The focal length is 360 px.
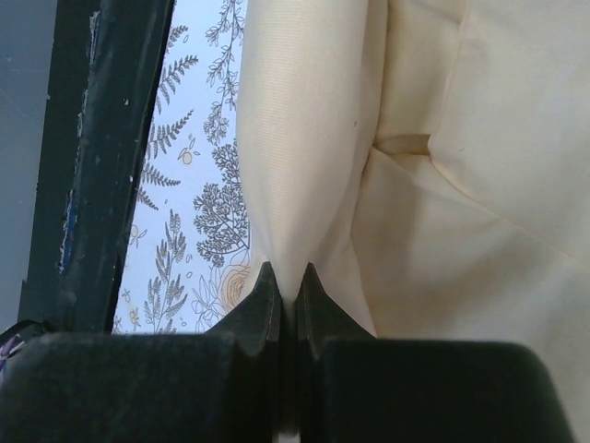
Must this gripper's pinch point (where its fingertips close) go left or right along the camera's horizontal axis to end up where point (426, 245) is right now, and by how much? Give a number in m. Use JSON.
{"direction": "right", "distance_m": 0.055}

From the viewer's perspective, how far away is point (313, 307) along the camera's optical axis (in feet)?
0.315

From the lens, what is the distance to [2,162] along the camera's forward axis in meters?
0.349

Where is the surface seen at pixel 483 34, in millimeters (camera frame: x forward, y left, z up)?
(128, -67, 68)

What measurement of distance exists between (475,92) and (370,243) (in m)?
0.071

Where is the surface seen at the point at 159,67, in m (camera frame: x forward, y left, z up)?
(0.222, 0.084, 0.097)

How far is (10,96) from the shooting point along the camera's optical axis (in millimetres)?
326

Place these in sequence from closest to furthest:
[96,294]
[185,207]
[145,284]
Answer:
1. [185,207]
2. [145,284]
3. [96,294]

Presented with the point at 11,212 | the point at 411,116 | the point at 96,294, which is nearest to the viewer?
the point at 411,116

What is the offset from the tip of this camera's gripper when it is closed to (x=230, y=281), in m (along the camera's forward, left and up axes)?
(0.060, 0.036, -0.013)

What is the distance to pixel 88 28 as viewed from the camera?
253mm

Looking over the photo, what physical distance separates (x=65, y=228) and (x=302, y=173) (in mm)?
270

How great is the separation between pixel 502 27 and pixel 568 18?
1.8 cm

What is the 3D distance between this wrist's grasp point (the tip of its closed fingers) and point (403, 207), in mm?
53

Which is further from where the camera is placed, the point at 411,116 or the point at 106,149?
the point at 106,149

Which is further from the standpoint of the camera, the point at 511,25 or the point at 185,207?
the point at 185,207

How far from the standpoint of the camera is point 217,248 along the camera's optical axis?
213 mm

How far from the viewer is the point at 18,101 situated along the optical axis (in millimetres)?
319

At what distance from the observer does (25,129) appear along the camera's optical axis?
318mm

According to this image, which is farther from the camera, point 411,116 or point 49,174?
point 49,174

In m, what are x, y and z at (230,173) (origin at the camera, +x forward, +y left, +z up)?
(0.201, 0.036, 0.029)

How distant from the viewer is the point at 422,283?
149 millimetres

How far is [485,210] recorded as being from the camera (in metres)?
0.134

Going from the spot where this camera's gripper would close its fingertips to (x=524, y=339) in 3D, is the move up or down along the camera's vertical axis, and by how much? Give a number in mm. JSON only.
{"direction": "down", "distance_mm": 22}

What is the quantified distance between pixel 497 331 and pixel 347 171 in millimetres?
84

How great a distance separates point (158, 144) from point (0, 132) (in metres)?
0.230

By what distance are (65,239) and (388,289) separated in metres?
0.274
